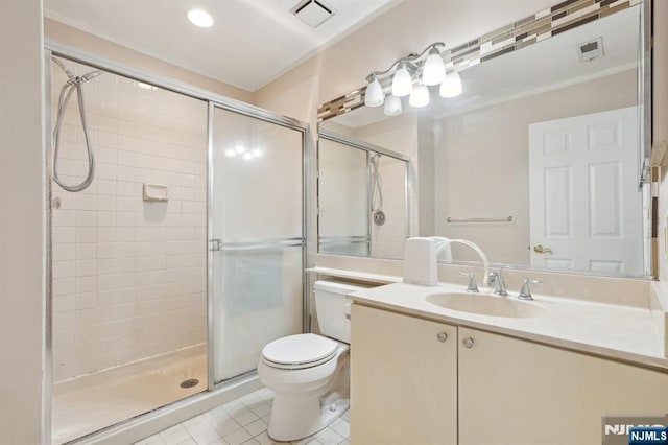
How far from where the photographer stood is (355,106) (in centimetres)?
200

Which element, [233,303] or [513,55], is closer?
[513,55]

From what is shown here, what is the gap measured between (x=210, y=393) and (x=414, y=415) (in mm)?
1318

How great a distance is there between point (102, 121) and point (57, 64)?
83cm

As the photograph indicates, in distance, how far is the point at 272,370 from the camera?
4.83 feet

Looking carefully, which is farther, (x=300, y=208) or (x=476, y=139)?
(x=300, y=208)

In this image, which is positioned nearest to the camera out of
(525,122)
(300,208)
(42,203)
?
(42,203)

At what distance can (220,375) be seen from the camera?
1.89 metres

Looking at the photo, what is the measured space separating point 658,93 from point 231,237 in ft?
6.40

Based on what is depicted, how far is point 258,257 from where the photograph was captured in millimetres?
2086

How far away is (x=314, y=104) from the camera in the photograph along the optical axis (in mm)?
2295

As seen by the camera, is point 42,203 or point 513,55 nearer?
point 42,203

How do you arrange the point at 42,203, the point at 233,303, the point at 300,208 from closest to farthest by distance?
the point at 42,203 → the point at 233,303 → the point at 300,208

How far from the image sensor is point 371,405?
3.92ft

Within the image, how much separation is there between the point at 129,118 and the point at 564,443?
291cm

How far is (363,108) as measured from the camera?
1.96 m

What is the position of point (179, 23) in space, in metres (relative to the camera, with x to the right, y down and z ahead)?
(-1.00, -1.29, 1.97)

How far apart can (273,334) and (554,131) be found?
2.01 metres

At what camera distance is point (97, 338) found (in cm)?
213

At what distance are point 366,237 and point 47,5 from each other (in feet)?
7.77

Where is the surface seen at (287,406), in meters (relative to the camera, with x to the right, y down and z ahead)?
(-0.23, 0.93, 1.54)

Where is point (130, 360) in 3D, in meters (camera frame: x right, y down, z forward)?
(-1.51, 1.03, 2.26)

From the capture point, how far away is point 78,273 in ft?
6.77
